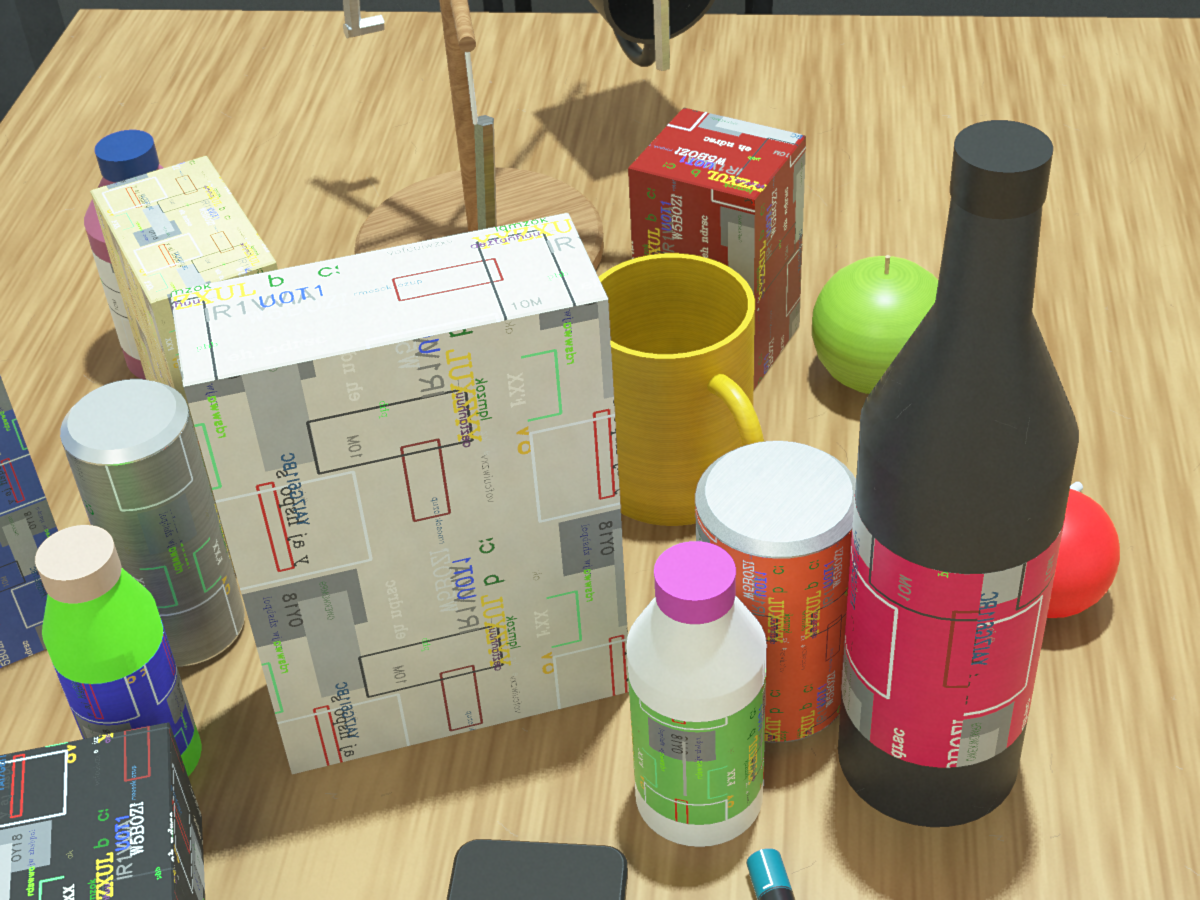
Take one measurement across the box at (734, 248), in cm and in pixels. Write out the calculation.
Physical size ≈ 9.3 cm
Edge pixels: (631, 245), (801, 251)
Size in the image = √((801 - 631)² + (251 - 245)²) = 170 px
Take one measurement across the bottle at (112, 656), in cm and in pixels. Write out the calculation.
Physical size ≈ 4.4 cm
Edge pixels: (57, 675), (166, 638)
Size in the image = √((166 - 57)² + (675 - 638)²) = 115 px
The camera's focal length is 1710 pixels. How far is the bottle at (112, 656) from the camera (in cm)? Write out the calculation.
Distance = focal length · physical size / size in the image = 1710 · 4.4 / 115 = 65.4 cm
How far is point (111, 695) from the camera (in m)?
0.686
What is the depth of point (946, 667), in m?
0.633
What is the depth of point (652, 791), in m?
0.687
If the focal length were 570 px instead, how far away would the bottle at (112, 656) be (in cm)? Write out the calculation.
Distance = focal length · physical size / size in the image = 570 · 4.4 / 115 = 21.8 cm
